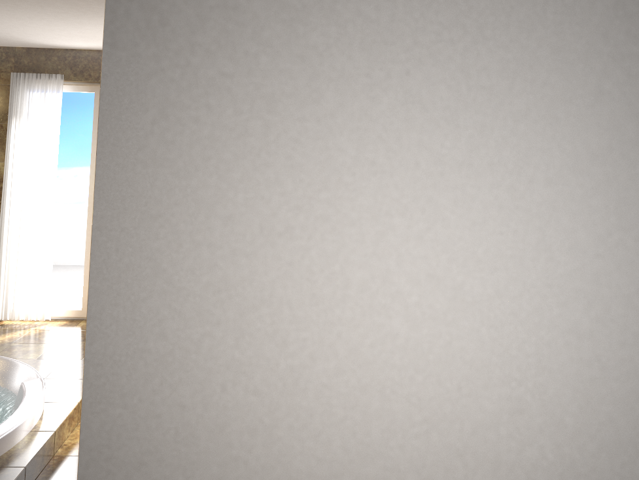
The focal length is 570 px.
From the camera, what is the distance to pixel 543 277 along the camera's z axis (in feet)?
5.24

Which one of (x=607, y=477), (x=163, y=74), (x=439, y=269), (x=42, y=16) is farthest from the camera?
(x=42, y=16)

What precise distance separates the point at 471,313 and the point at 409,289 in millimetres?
181

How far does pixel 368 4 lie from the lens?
1454 millimetres

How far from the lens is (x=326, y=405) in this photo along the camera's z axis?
1619mm

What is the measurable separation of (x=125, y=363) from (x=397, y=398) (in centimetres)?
71

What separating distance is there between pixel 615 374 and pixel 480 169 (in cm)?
66

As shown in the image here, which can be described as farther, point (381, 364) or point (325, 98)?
point (381, 364)

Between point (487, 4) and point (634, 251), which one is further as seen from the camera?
point (634, 251)

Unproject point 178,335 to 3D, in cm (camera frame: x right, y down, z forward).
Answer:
(-37, 24, 157)

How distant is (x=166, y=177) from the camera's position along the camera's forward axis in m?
1.50

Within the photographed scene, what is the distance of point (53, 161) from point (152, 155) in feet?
13.7

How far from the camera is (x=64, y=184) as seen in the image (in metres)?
18.7

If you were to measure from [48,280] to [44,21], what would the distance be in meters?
2.47

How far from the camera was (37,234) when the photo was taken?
5.25 meters

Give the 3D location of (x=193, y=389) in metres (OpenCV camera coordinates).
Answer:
(-0.33, 0.37, 1.59)

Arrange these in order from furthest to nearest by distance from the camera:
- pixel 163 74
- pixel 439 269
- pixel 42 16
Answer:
pixel 42 16
pixel 439 269
pixel 163 74

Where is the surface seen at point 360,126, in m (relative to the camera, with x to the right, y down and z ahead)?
(0.11, -0.30, 1.51)

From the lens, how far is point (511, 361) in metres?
1.63

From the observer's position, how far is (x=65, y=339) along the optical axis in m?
5.01

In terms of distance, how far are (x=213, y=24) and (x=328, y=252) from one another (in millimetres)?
685

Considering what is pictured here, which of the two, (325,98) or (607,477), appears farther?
(607,477)

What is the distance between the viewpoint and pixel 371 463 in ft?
5.41
